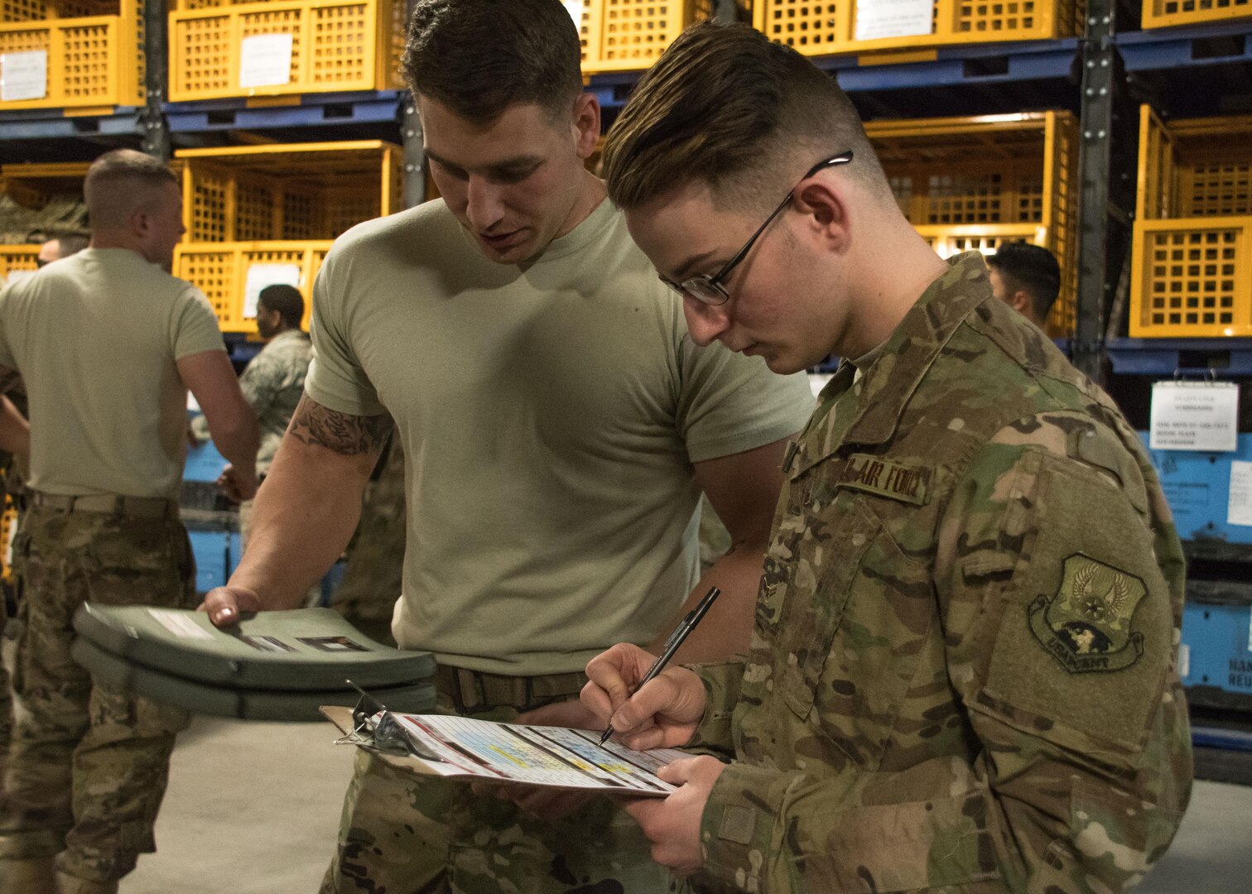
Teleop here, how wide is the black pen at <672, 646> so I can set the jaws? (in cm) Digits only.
1.2
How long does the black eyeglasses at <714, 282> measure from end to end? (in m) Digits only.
0.148
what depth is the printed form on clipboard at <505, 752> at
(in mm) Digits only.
1252
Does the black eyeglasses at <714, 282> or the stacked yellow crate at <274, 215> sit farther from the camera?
stacked yellow crate
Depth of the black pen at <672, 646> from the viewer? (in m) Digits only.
1.395
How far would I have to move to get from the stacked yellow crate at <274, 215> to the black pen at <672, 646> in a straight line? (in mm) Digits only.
3616
